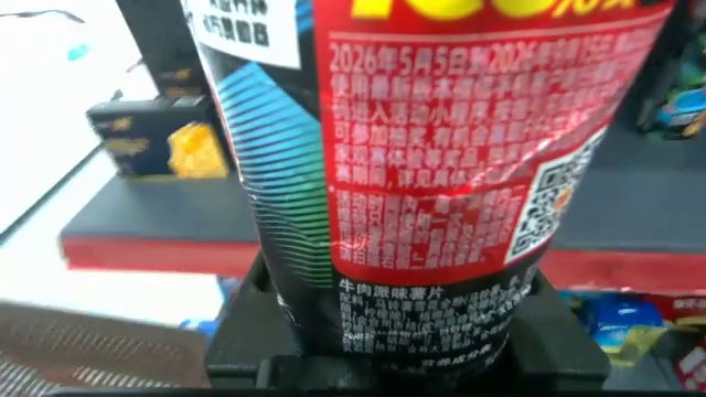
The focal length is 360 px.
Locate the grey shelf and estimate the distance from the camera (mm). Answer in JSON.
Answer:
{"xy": [154, 221], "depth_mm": 405}

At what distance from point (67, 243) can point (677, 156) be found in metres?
0.722

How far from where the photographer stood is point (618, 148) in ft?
1.538

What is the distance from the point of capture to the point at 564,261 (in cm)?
35.7

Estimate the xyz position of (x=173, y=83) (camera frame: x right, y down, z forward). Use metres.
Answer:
(-0.256, -0.165, 0.507)

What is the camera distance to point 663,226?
374mm

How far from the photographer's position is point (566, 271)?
0.360m

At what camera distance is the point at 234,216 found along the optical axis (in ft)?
1.325

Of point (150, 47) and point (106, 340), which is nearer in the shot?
point (106, 340)

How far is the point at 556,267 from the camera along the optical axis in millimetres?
358

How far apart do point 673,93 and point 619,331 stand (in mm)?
383

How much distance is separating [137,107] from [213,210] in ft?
0.459

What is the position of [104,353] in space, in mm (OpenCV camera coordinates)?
(-253, 152, 360)

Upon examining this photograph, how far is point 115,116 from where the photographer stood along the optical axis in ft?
1.325

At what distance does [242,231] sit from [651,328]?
0.656 meters

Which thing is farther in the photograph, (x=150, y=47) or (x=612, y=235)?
(x=150, y=47)

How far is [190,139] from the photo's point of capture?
41.5 centimetres
